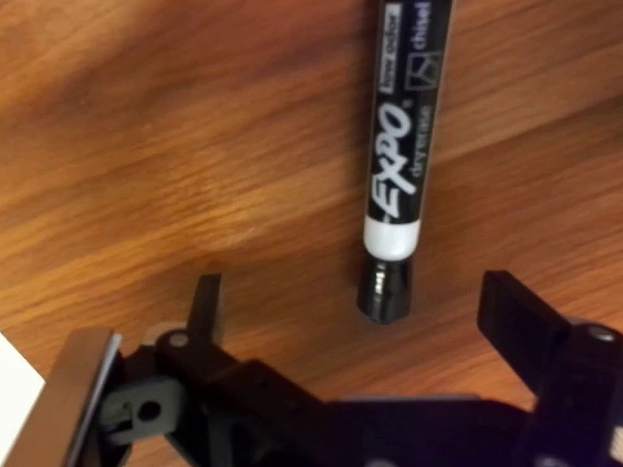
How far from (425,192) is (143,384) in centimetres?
10.6

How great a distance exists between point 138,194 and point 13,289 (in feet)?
0.21

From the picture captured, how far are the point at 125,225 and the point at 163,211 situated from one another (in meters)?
0.01

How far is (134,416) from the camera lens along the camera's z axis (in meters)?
0.10

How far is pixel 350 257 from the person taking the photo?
17.1 cm

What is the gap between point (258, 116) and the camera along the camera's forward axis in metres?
0.14

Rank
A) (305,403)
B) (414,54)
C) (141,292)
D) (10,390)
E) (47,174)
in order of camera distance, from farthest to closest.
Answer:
(10,390), (141,292), (47,174), (414,54), (305,403)

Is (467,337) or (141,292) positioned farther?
(467,337)

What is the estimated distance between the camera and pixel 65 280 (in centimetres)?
16.5

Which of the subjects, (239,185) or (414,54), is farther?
(239,185)

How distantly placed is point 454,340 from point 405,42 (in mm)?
121

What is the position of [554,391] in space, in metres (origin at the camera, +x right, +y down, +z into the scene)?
(0.044, 0.029, 0.091)

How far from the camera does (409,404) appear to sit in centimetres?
9.2

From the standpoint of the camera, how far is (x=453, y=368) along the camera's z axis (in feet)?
0.67

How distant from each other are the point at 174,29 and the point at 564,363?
124mm

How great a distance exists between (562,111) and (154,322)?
0.512 ft

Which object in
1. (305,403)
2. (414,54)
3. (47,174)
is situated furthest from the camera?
(47,174)

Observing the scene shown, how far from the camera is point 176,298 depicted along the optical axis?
173 mm

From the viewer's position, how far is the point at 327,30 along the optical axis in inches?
5.25

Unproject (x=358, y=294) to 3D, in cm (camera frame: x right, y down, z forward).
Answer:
(1.6, 2.2, 17.1)

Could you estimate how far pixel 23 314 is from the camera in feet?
0.56

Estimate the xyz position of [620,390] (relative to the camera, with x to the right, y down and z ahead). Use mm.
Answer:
(57, 29, 93)

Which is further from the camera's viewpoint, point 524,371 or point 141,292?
point 141,292
